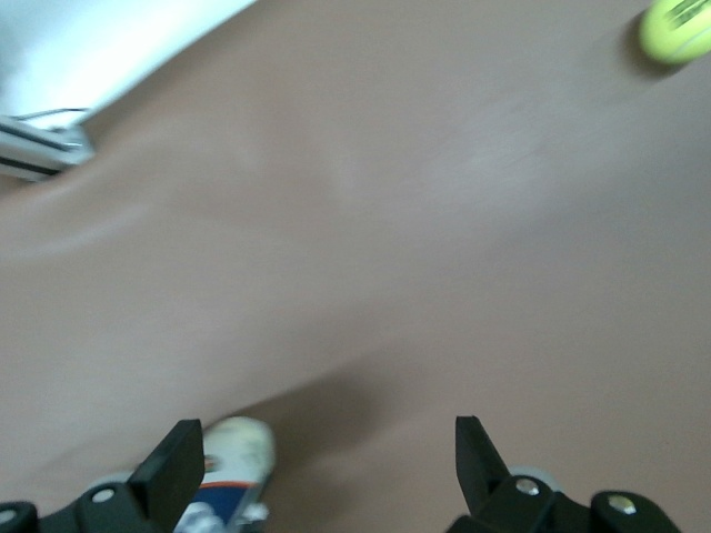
The forward distance from the fingertips along the gripper's axis to the loose ball seen at 677,28 is 23.4 centimeters.
Before approaching the loose ball seen at 677,28, the arm must first move 29.0 centimeters right and 24.2 centimeters up.
The depth of the can seen at 229,472 is 34.3 centimeters.
For alignment with the can seen at 229,472, the direction of travel is left.
To line the gripper up with the can seen at 229,472 in its own frame, it must move 12.4 centimeters down.
